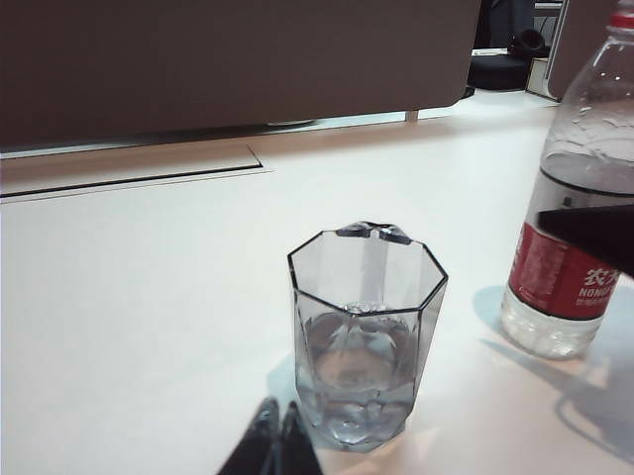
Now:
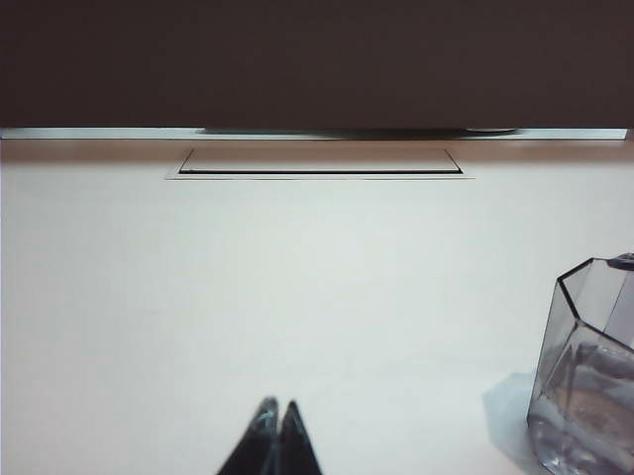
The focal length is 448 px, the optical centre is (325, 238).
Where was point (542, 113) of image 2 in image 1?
[330, 103]
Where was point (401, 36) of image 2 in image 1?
[178, 35]
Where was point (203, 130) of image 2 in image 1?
out of view
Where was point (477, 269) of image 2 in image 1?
[271, 257]
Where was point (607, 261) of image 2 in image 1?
[336, 232]
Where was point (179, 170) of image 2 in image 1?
out of view
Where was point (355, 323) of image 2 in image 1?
[141, 336]
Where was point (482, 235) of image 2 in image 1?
[278, 223]
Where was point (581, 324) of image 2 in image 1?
[298, 293]
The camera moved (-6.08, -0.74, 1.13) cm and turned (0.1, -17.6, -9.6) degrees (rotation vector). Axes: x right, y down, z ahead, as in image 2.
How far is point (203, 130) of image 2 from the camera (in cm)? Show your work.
Same point in image 1: out of view, so can't triangulate
Depth ~ 70.3 cm
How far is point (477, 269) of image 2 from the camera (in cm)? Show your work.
Same point in image 1: (271, 257)
Lens distortion: small
With the camera's turn undone = (271, 257) rotated by (-0.1, 17.6, 9.6) degrees = (407, 260)
Shift in x = 407 - 477 = -70 px
Pixels from centre = 407 - 325 = 82 px
Depth = (focal length * move right - pixels from centre * move ahead) / shift = (448 * (-6.08) - 82 * 1.13) / (-70) = (-2723.84 - 92.66) / (-70) = -2816.5 / (-70) = 40.2 cm
